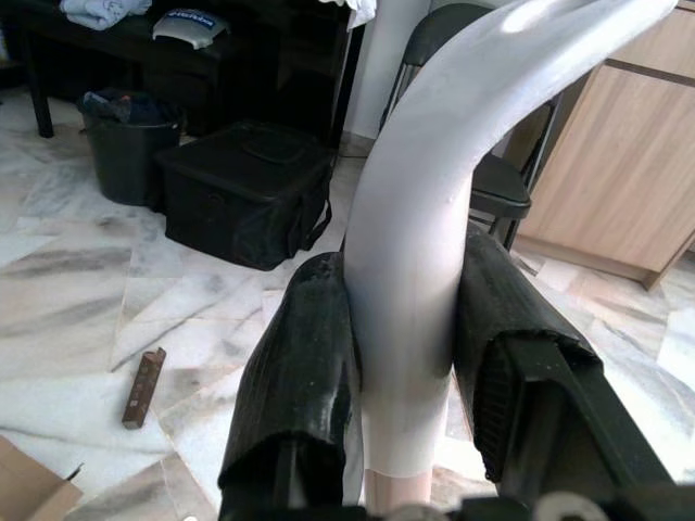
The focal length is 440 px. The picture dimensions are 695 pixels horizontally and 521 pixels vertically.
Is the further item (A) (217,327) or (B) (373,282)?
(A) (217,327)

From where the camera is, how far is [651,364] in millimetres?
1231

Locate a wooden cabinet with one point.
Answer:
(609, 186)

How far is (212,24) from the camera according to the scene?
128.7 cm

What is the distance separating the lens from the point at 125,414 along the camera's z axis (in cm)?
77.4

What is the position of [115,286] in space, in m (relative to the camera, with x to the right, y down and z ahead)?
(-0.547, 0.072, 1.014)

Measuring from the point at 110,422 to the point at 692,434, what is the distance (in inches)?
51.12

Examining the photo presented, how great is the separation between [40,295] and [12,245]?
0.662 ft

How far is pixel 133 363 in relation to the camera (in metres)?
0.870

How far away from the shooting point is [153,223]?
4.065ft

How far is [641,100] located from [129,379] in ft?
5.021

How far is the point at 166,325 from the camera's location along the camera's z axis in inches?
37.75

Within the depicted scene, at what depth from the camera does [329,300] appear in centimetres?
7.4

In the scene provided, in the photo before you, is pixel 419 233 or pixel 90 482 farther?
pixel 90 482

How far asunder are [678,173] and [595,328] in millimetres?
560

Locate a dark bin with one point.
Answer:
(125, 141)

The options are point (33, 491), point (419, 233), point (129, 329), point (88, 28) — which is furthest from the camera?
point (88, 28)

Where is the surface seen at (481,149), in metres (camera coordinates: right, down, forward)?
(0.020, -0.016, 0.066)

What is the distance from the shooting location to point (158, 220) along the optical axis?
125.3 cm
